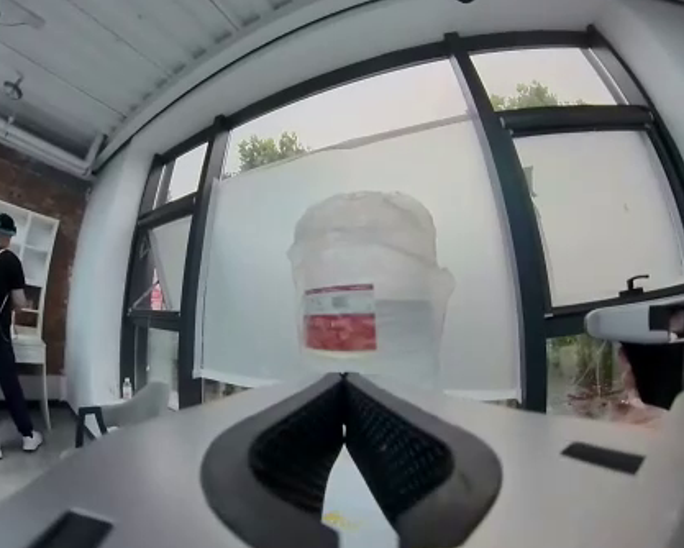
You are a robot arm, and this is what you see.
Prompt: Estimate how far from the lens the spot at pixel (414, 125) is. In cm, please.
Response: About 103.2 cm.

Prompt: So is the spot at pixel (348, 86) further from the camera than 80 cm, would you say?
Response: yep

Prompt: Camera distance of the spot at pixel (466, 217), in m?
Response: Looks like 0.896 m.

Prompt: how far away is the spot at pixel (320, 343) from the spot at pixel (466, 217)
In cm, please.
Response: Approximately 79.7 cm.

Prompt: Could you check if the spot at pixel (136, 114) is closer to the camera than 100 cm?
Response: nope

